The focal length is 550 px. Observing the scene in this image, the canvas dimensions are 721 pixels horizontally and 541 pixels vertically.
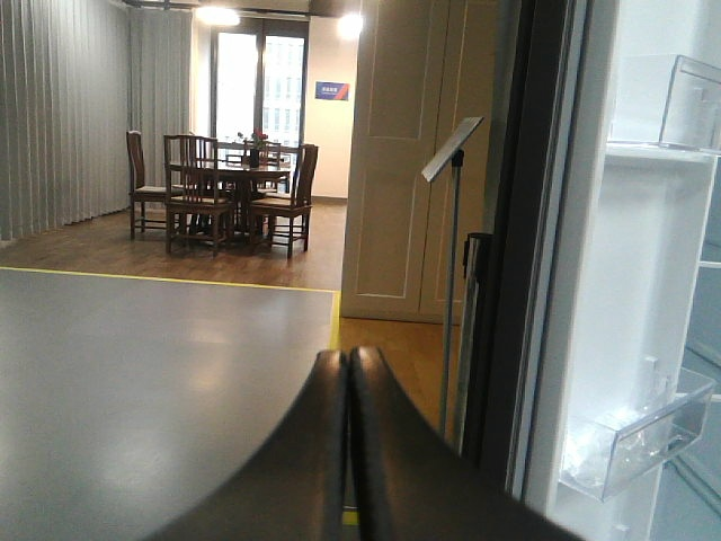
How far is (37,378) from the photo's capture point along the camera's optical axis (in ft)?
7.81

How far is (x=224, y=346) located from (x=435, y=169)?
176.9cm

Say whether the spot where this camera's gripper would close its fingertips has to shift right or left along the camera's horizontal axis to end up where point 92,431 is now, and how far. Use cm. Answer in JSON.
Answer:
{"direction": "left", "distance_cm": 89.5}

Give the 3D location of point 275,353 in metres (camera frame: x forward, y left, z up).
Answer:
(2.778, 0.355, -0.548)

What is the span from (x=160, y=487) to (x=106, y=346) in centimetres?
125.8

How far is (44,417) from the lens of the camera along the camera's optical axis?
6.749 ft

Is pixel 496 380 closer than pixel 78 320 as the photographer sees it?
Yes

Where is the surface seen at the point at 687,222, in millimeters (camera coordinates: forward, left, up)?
(745, -451, 27)

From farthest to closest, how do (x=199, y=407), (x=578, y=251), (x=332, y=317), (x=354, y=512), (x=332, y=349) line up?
(x=332, y=317), (x=332, y=349), (x=199, y=407), (x=578, y=251), (x=354, y=512)

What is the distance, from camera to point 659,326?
0.78 meters

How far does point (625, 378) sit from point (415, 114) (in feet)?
8.76

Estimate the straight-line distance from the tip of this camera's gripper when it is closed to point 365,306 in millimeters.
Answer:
3412

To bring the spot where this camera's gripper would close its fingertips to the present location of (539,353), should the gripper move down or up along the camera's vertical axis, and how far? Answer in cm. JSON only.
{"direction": "down", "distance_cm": 8.9}

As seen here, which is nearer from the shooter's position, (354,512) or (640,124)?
(354,512)

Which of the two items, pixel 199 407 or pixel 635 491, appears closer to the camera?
pixel 635 491

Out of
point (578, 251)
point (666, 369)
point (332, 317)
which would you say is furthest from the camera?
point (332, 317)

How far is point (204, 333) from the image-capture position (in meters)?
3.02

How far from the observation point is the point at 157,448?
74.62 inches

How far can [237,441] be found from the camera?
1963 mm

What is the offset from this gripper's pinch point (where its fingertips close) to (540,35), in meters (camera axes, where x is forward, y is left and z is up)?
(0.451, -0.196, 0.241)

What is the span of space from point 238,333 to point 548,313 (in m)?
2.61

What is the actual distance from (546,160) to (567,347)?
197 millimetres

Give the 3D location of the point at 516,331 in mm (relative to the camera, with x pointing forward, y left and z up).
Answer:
(609, -184, -97)

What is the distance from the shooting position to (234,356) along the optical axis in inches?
106.87

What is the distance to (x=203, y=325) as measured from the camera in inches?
123.64

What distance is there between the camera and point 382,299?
3.49 meters

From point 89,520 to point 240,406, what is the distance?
2.476 ft
